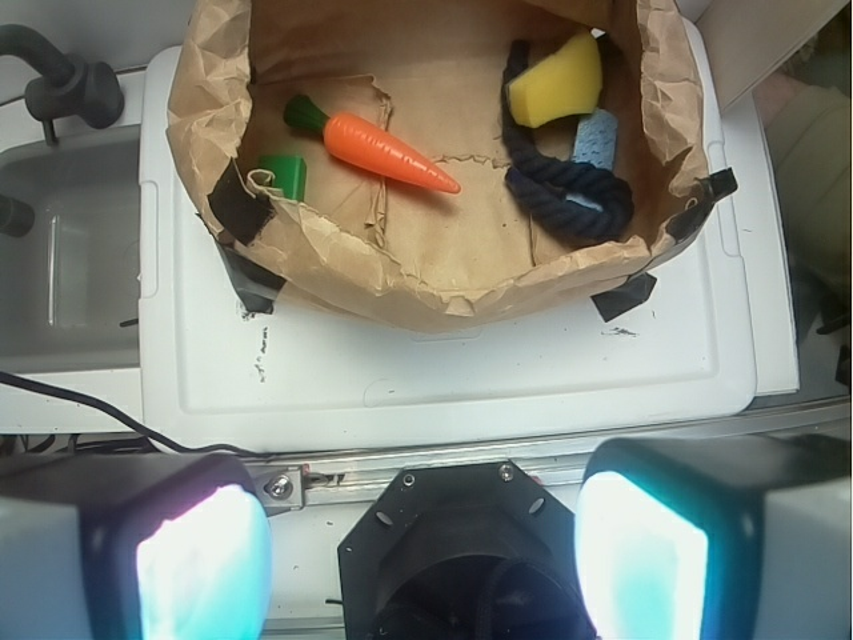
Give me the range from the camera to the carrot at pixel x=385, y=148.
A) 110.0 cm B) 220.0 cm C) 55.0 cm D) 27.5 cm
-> D) 27.5 cm
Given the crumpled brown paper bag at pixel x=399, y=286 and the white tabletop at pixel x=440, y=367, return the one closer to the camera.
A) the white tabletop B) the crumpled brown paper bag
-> B) the crumpled brown paper bag
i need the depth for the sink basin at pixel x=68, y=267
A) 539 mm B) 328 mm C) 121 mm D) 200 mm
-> B) 328 mm
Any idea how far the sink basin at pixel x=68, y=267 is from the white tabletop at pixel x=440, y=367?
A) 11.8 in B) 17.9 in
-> A) 11.8 in
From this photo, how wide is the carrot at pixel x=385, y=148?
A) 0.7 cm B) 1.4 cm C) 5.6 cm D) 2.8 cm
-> D) 2.8 cm
